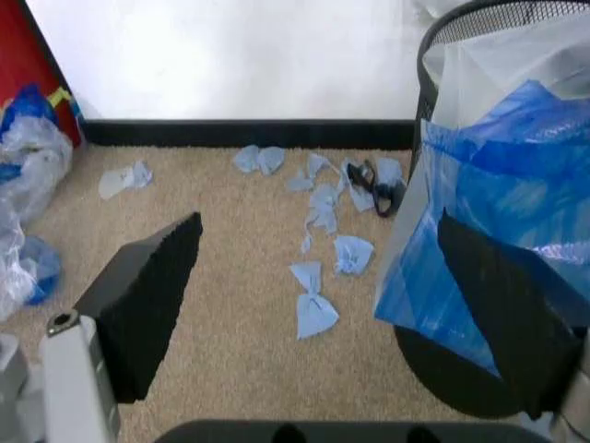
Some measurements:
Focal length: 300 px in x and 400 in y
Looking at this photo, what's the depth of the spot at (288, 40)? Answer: roughly 50.0cm
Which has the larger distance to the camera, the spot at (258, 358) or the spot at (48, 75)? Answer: the spot at (48, 75)
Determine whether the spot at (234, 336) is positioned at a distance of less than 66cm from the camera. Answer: yes
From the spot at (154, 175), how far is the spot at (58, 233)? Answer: roughly 17.9cm
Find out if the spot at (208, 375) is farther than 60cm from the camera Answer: no
